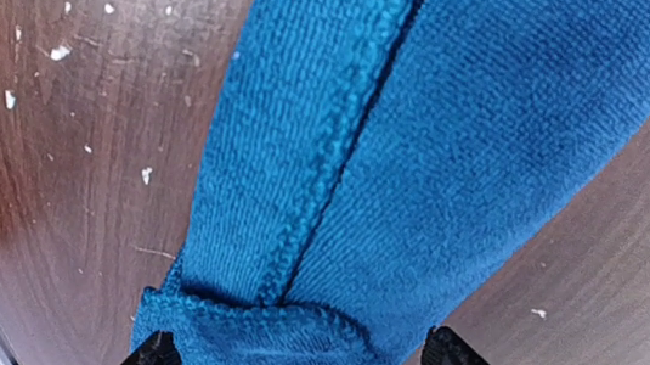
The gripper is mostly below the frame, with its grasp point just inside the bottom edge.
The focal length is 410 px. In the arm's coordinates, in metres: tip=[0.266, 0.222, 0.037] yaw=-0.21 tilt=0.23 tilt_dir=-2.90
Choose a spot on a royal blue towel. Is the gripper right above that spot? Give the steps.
Royal blue towel: pixel (457, 44)
Going straight down, the gripper lands at: (301, 353)
Offset right in the image ≈ 0.023 m
Offset up in the image ≈ 0.076 m
Image right, in the arm's axes = (cos(yaw), sin(yaw)) = (cos(-0.21), sin(-0.21)) = (0.978, -0.208)
Image up, in the arm's axes = (-sin(yaw), cos(yaw)) = (0.208, 0.978)
Move = offset right × image right + offset up × image up = 0.023 × (0.978, -0.208) + 0.076 × (0.208, 0.978) = (0.038, 0.070) m
Goal = tip + move = (0.266, 0.222) + (0.038, 0.070) = (0.304, 0.292) m
Distance to move = √(0.038² + 0.070²) = 0.080 m
Lined up (within 0.02 m)? 0.080 ≥ 0.02, so no
